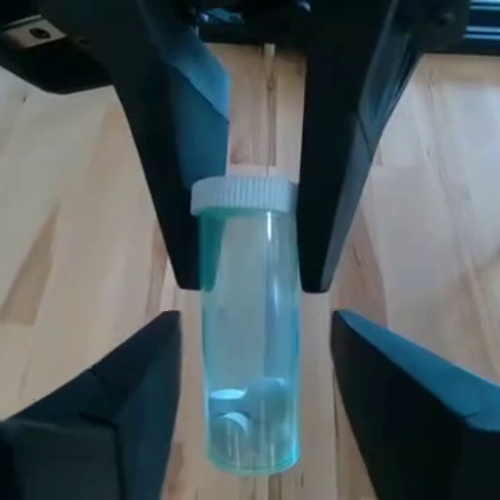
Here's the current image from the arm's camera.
Prompt: how far left-right is the blue-teal bottle near 242,206 relative to the hand
(in centimetres)
Response: 0.6 cm to the left

Prompt: Teleop question: on the wrist feed, do I drive up or down to aim at the blue-teal bottle near 242,206?
Response: up

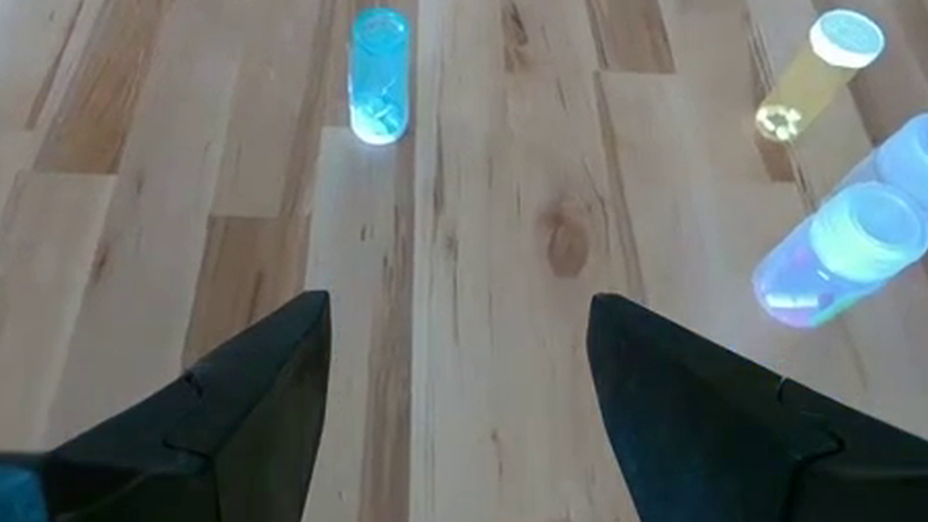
Prompt: how far left-right is the bottle near 855,244 relative to the hand
(in centimetres)
Response: 13.9 cm to the right

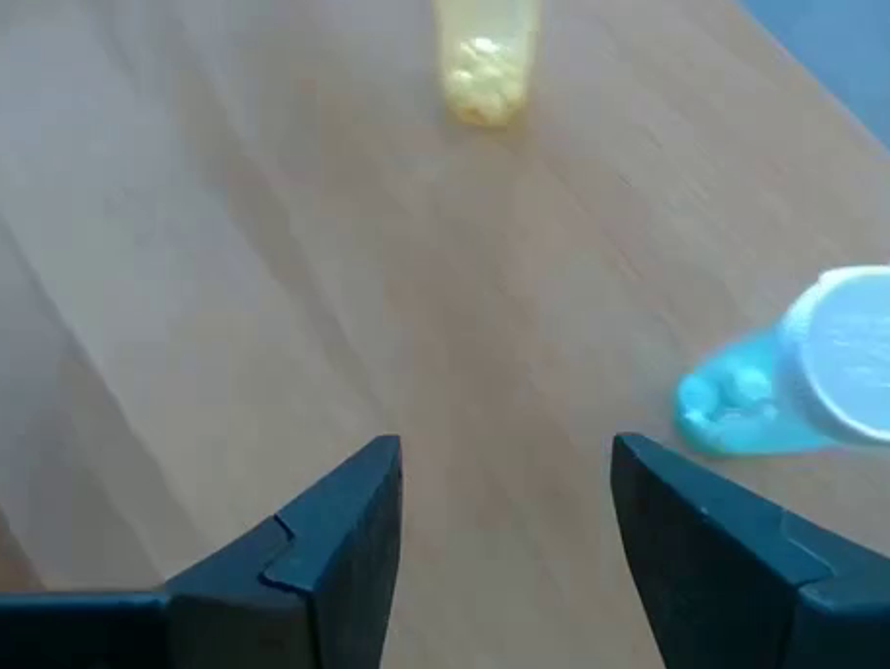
Prompt: how far left-right is the yellow bottle near 486,28 relative to the hand
(in centimetres)
Response: 0.3 cm to the left

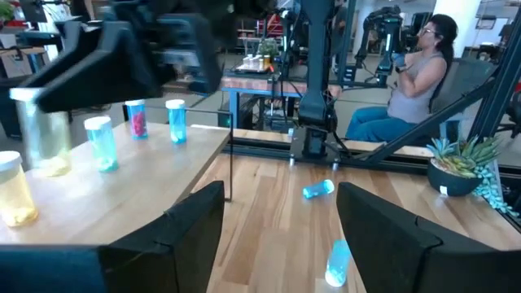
Prompt: how far left-right is the blue bottle near 340,252 relative to the hand
(in centimetres)
Response: 8.8 cm to the right

